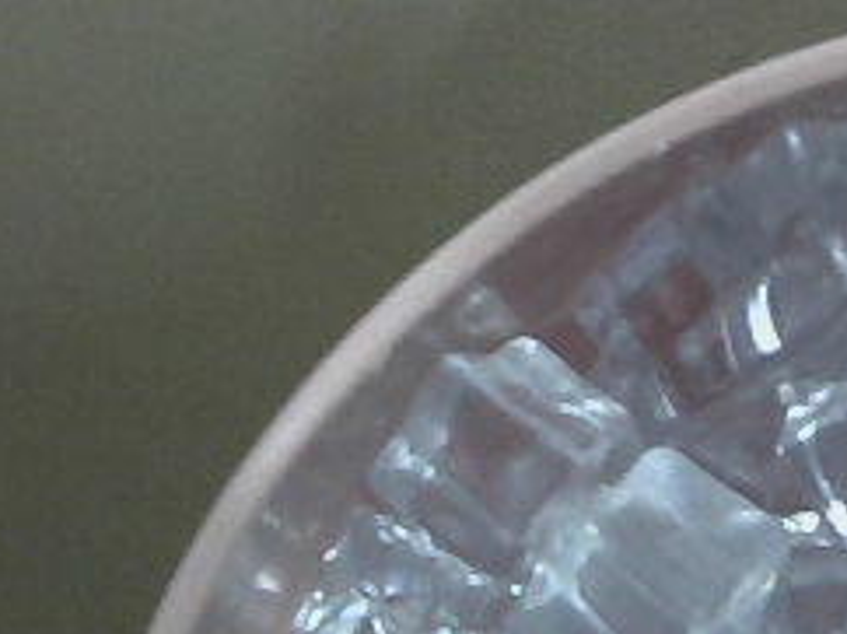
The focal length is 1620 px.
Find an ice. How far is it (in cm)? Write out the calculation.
Pixel: (502, 432)
Edge pixels: (433, 534), (568, 368)
Size in the image = sqrt((568 - 433)^2 + (534 - 368)^2) = 214 px
Physical size: about 2.5 cm
Distance from the camera = focal length * physical size / size in the image = 1620 * 2.5 / 214 = 18.9 cm
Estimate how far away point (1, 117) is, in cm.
24.0
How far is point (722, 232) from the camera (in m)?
0.183
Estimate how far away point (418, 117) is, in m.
0.241
